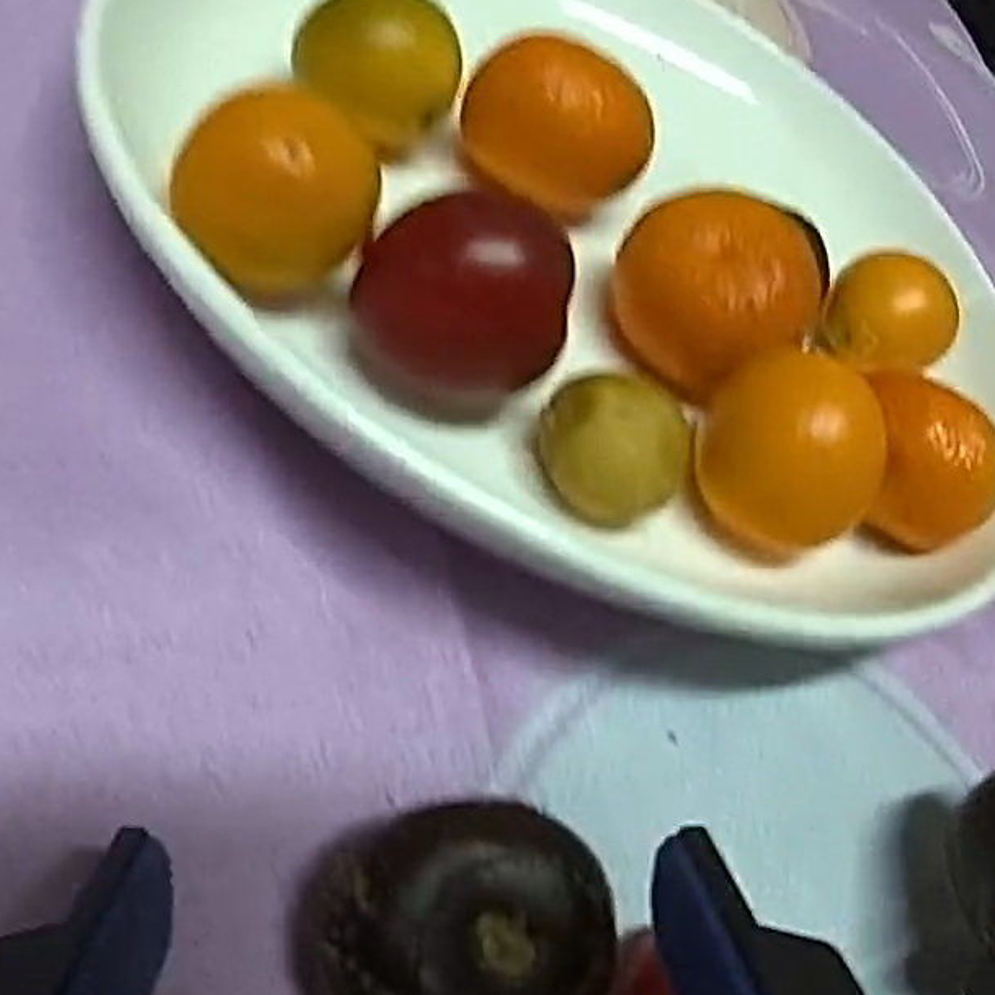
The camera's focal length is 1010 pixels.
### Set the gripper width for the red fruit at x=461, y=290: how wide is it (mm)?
About 35 mm.

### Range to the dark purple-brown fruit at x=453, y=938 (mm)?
About 122 mm.

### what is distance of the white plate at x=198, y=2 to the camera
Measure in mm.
About 201 mm.

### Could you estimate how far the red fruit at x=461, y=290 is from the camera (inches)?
About 6.1 in.

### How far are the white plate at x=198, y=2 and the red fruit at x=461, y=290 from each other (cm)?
About 11.5 cm.

